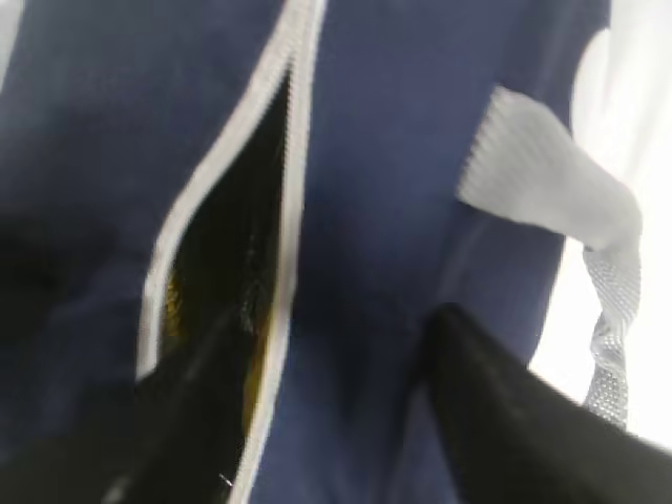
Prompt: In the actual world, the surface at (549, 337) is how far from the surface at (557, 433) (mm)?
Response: 232

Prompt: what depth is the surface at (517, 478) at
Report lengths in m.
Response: 0.069

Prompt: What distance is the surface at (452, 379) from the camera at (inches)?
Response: 4.0

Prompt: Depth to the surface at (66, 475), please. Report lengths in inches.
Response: 2.4

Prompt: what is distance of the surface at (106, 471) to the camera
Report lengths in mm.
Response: 61

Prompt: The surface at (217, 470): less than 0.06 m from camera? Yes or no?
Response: no

